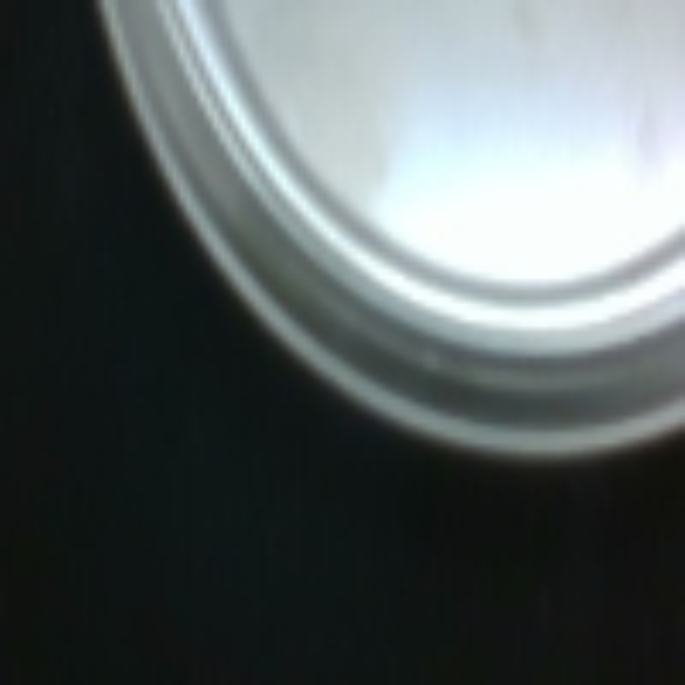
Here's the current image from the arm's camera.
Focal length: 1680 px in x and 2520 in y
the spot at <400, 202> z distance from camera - 12 inches
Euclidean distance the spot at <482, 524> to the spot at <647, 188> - 2 inches
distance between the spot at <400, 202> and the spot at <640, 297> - 2 inches
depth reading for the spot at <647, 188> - 12 inches
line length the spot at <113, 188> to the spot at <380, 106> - 2 inches
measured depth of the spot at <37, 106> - 12 inches
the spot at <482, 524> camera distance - 12 inches
